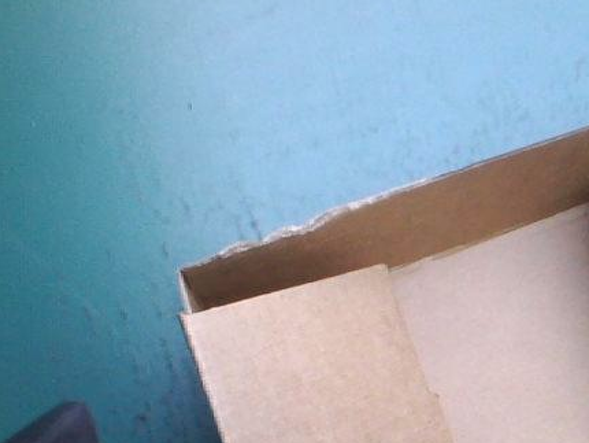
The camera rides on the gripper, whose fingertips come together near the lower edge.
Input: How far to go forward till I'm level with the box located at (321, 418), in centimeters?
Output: 10.3 cm
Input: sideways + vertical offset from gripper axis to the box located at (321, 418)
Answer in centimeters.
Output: left 0.8 cm, down 6.5 cm
